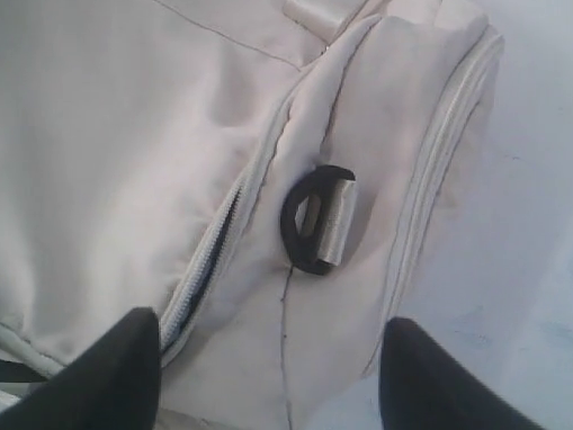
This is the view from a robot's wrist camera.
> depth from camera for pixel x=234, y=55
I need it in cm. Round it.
About 37 centimeters
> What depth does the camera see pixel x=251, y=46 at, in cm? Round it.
About 38 centimeters
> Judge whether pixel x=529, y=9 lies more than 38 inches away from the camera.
No
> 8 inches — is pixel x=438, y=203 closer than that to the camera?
No
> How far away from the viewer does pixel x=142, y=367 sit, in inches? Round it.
About 4 inches
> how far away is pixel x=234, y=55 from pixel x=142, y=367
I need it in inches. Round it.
About 12 inches
